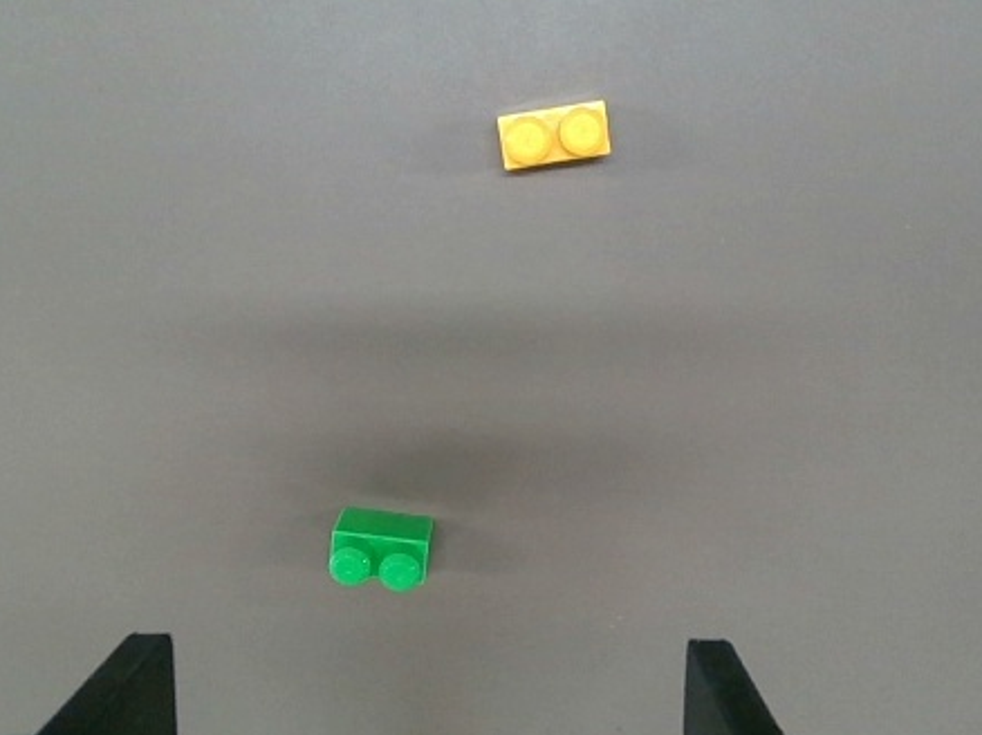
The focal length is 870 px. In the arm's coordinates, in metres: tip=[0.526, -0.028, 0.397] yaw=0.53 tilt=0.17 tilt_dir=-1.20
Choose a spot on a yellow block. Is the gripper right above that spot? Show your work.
Yellow block: at (550, 135)
Going straight down, the gripper lands at: (488, 274)
Offset right in the picture ≈ 0.039 m
Offset up in the picture ≈ 0.084 m
Picture right, in the arm's axes = (cos(yaw), sin(yaw)) = (cos(0.53), sin(0.53)) = (0.863, 0.506)
Picture up, in the arm's axes = (-sin(yaw), cos(yaw)) = (-0.506, 0.863)
Move = offset right × picture right + offset up × picture up = 0.039 × (0.863, 0.506) + 0.084 × (-0.506, 0.863) = (-0.009, 0.092) m
Goal = tip + move = (0.526, -0.028) + (-0.009, 0.092) = (0.517, 0.064) m
Distance to move = √((-0.009)² + 0.092²) = 0.092 m
Lined up (within 0.02 m)? 0.092 ≥ 0.02, so no
